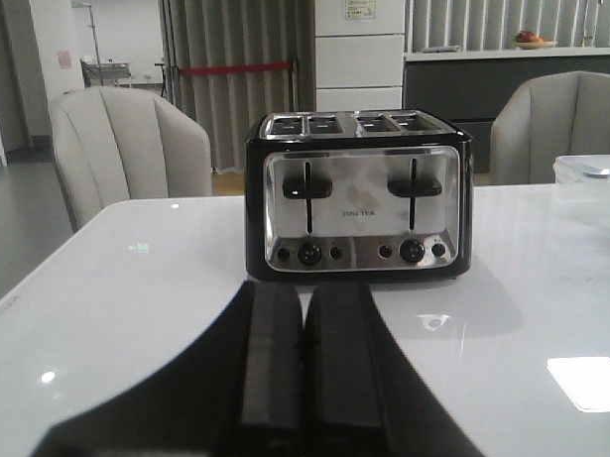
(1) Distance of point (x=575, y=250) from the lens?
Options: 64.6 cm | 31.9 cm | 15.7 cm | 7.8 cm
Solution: 64.6 cm
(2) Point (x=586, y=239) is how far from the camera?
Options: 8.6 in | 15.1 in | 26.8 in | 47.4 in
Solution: 26.8 in
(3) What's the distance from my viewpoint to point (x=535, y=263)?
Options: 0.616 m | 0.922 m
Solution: 0.616 m
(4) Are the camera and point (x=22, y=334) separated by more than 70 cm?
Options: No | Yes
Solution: No
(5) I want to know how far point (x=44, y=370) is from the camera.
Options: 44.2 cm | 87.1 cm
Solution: 44.2 cm
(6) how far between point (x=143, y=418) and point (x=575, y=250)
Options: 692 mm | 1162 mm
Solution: 692 mm
